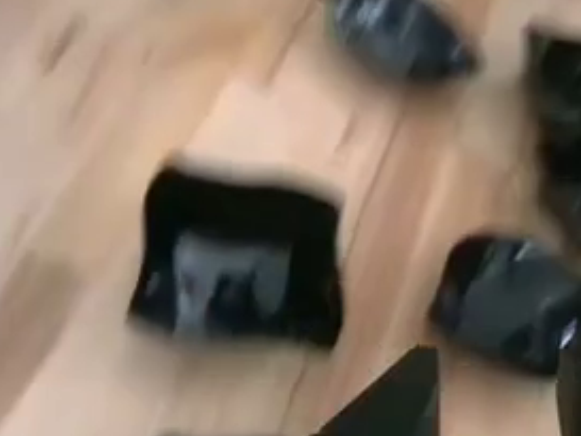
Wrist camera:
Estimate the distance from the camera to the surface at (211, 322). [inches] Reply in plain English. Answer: Roughly 12.3 inches from the viewpoint.
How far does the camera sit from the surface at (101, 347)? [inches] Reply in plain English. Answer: The surface at (101, 347) sits about 12.6 inches away.
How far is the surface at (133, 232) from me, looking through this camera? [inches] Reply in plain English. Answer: Estimated at 13.9 inches.
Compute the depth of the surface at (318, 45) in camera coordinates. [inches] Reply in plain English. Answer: Around 18.1 inches.
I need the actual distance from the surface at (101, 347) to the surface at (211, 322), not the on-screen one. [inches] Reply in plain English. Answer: It comes to 1.9 inches.
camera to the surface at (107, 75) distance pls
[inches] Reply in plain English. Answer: Close to 15.9 inches.
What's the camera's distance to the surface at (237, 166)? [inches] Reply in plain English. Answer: The depth is 15.3 inches.
